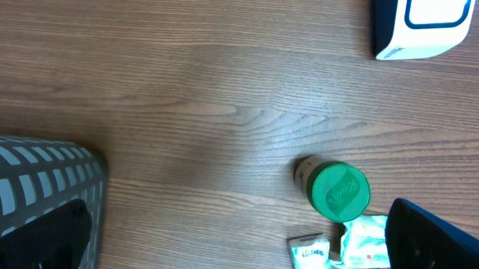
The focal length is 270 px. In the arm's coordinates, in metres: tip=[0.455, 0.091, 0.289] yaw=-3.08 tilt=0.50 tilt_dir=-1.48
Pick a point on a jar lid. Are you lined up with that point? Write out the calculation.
Jar lid: at (339, 190)
Spot straight below the gripper: (223, 152)
Offset right in the image: about 0.129 m
Offset up in the image: about -0.033 m
Image right, in the arm's axes = (cos(yaw), sin(yaw)) = (cos(-3.08), sin(-3.08)) = (-0.998, -0.062)
Image up, in the arm's axes = (-sin(yaw), cos(yaw)) = (0.062, -0.998)
Move = offset right * image right + offset up * image up = 0.129 * (-0.998, -0.062) + (-0.033) * (0.062, -0.998) = (-0.131, 0.025) m
New position = tip + move = (0.455, 0.091) + (-0.131, 0.025) = (0.324, 0.116) m
Distance to move = sqrt((-0.131)^2 + 0.025^2) = 0.133 m
Lined up (within 0.02 m)? 0.133 >= 0.02, so no
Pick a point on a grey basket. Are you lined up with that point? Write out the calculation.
Grey basket: at (22, 174)
Spot straight below the gripper: (223, 152)
Offset right in the image: about -0.151 m
Offset up in the image: about -0.004 m
Image right, in the arm's axes = (cos(yaw), sin(yaw)) = (cos(-3.08), sin(-3.08)) = (-0.998, -0.062)
Image up, in the arm's axes = (-sin(yaw), cos(yaw)) = (0.062, -0.998)
Move = offset right * image right + offset up * image up = -0.151 * (-0.998, -0.062) + (-0.004) * (0.062, -0.998) = (0.150, 0.013) m
New position = tip + move = (0.455, 0.091) + (0.150, 0.013) = (0.605, 0.104) m
Distance to move = sqrt(0.150^2 + 0.013^2) = 0.151 m
Lined up (within 0.02 m)? 0.151 >= 0.02, so no
